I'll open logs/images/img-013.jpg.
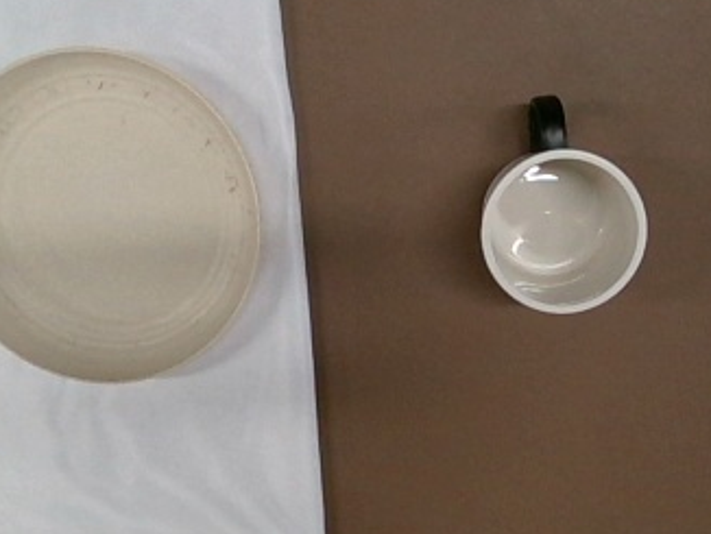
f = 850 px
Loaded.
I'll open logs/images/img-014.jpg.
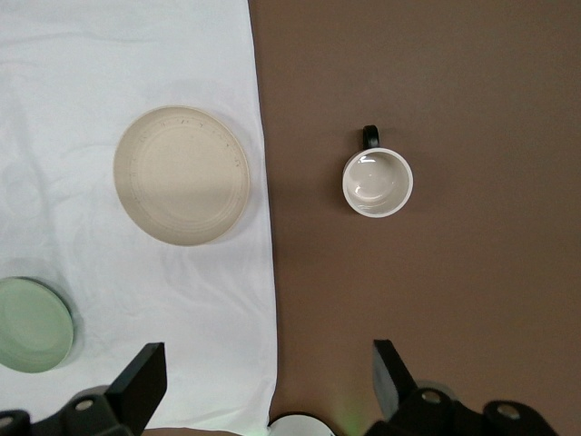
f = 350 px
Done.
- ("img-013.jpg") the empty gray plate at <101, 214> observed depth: 0.586 m
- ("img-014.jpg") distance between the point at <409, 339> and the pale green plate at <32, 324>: 0.713 m
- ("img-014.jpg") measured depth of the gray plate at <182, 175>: 0.576 m
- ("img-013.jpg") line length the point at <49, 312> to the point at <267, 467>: 0.189 m
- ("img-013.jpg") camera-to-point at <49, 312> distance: 0.599 m
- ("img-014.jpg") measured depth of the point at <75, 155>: 0.589 m
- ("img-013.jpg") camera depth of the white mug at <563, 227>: 0.563 m
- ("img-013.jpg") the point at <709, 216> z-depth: 0.553 m
